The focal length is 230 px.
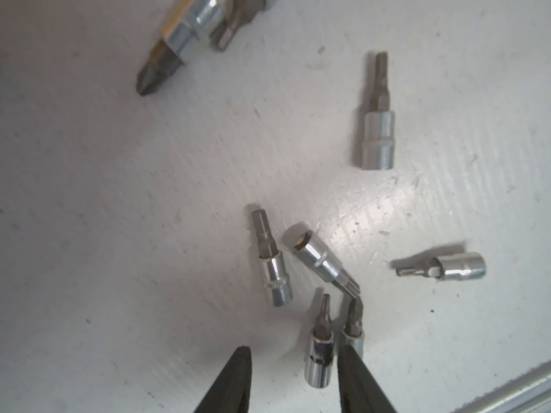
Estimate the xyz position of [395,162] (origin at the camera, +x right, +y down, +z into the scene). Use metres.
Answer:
(0.045, -0.015, 0.087)

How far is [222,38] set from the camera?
7.2 centimetres

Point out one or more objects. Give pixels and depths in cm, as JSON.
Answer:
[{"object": "metal rail", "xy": [541, 379], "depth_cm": 12.0}]

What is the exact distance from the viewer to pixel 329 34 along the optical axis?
0.076 m

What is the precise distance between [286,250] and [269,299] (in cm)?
2.0

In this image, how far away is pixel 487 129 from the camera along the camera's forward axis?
8.7 cm

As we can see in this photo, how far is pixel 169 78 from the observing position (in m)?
0.075

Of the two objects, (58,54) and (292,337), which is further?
(292,337)

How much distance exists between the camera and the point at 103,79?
7.4 centimetres

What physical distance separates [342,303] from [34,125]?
0.126 metres

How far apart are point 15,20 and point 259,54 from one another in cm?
7.1

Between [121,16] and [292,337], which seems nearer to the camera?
[121,16]

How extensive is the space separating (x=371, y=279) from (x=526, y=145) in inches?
3.00

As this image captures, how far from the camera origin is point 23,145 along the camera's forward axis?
7.6 cm

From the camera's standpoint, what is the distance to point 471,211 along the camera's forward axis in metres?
0.094

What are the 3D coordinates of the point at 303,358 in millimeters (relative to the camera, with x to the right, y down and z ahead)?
(13, 64, 102)

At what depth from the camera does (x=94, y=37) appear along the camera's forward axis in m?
0.072
